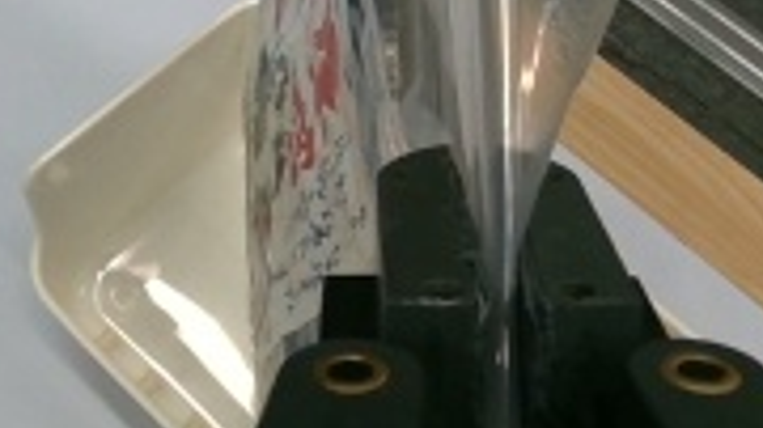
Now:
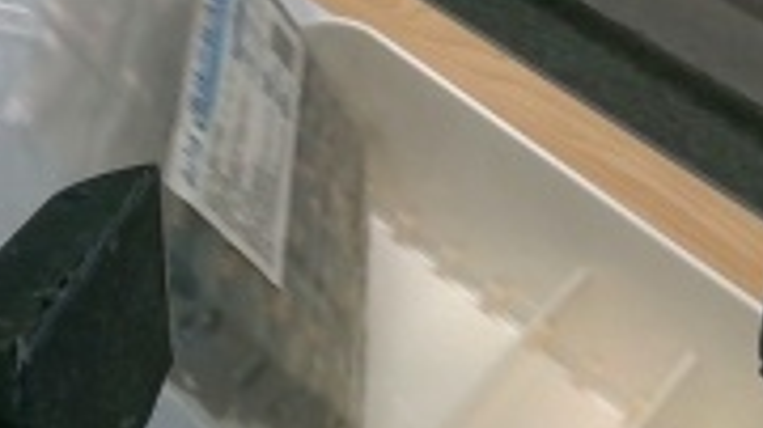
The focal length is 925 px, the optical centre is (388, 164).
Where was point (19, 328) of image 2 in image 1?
on the gripper
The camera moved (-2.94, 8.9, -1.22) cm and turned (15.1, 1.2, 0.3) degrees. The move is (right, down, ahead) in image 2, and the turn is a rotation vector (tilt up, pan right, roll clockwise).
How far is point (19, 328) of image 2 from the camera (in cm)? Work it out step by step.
Same point in image 1: it moves with the camera, so can't triangulate
Depth by eye ~ 6.7 cm
